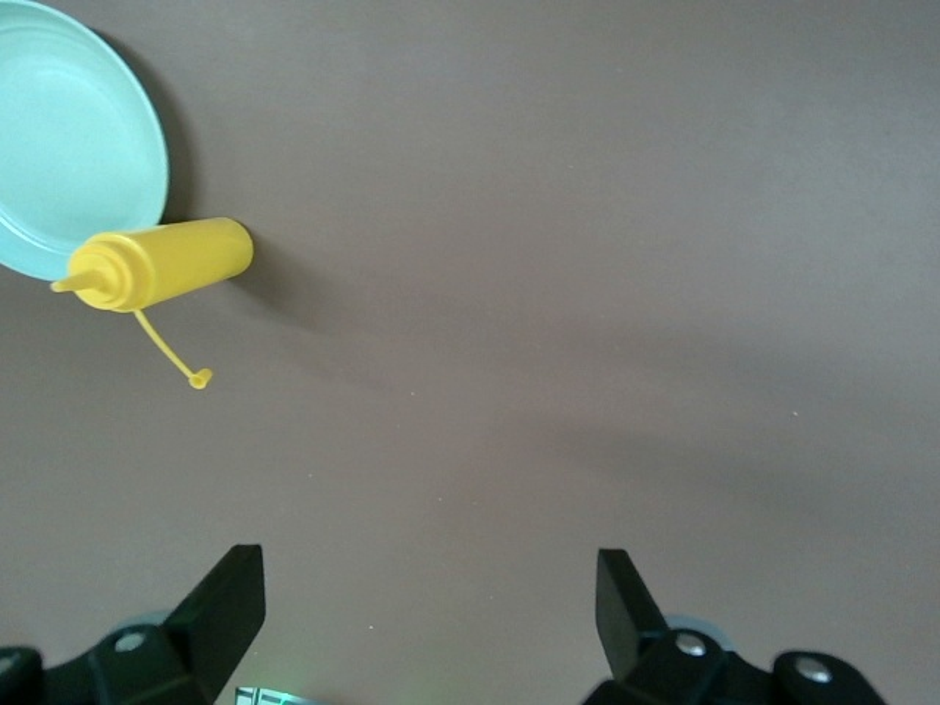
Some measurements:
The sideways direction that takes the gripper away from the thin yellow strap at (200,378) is right.
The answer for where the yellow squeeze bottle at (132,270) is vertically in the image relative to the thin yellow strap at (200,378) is up.
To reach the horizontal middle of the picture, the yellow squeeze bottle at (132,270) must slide right.
